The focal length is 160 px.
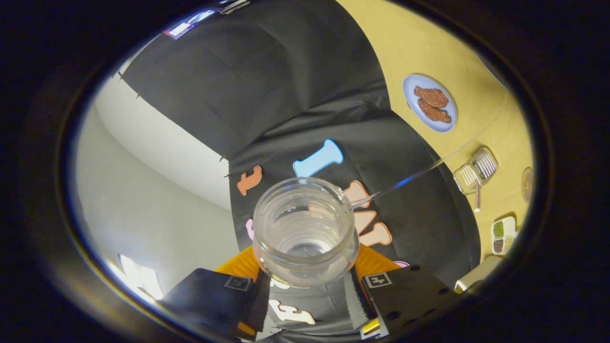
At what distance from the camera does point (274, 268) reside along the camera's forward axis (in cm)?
8.1

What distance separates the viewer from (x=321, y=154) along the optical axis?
0.87 m

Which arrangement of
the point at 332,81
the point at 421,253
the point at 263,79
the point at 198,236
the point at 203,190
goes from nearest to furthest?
the point at 421,253
the point at 263,79
the point at 332,81
the point at 198,236
the point at 203,190

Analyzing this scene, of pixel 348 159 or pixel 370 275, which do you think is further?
pixel 348 159

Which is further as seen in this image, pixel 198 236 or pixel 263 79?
pixel 198 236

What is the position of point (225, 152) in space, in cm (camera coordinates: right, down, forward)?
(-58.7, -20.2, 97.3)

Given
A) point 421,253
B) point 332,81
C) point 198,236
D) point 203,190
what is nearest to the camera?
point 421,253

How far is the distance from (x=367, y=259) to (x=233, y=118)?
0.90 metres

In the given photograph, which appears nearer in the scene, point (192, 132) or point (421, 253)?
point (421, 253)

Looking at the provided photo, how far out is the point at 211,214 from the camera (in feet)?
5.42

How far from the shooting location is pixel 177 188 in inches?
53.45

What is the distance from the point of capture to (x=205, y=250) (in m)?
1.31

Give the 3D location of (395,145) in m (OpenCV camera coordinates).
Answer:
(0.410, -0.176, 0.650)

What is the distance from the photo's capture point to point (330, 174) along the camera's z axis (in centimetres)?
80.0

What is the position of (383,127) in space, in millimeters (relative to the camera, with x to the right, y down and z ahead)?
(383, -293, 706)

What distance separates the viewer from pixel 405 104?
45.6 cm

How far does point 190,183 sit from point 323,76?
1731mm

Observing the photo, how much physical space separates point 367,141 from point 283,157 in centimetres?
55.5

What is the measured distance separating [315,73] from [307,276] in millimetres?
824

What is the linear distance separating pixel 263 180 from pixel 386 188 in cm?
80.6

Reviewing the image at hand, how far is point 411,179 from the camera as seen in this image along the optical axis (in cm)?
56.7

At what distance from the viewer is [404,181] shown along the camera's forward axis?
1.915 ft

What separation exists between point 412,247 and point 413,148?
1.623ft
